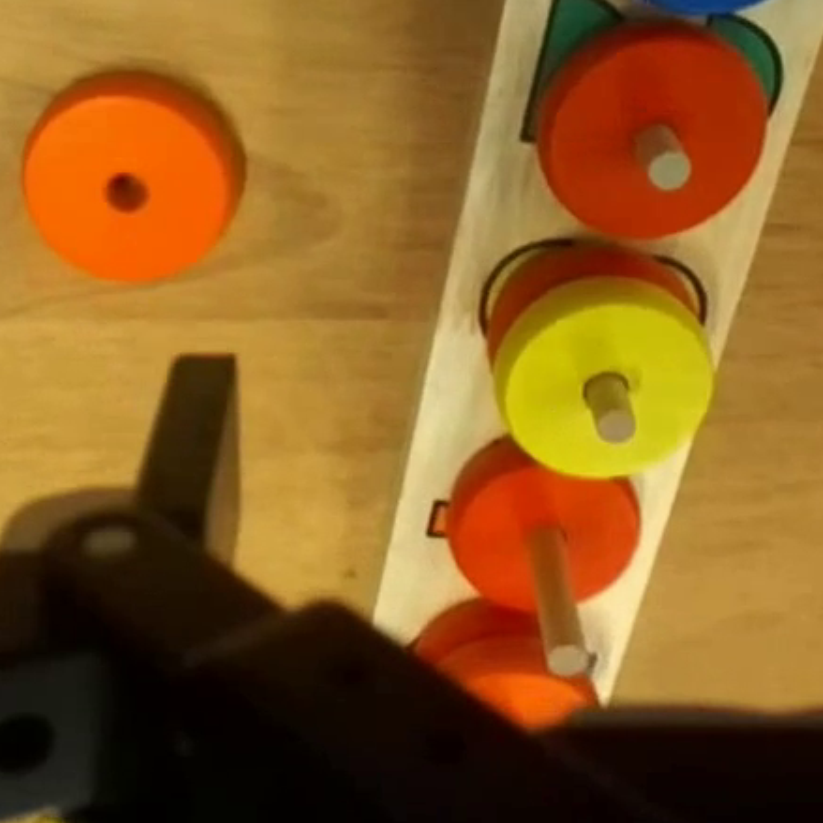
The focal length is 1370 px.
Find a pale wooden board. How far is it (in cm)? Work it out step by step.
Pixel: (497, 190)
Endpoints: (469, 168), (758, 238)
Size in the image = sqrt((758 - 469)^2 + (238 - 168)^2) = 297 px
Real size ≈ 5.4 cm
Distance = focal length * real size / size in the image = 1370 * 5.4 / 297 = 24.9 cm
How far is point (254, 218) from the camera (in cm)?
25.7
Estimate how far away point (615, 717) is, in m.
0.100
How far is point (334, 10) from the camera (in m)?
0.238
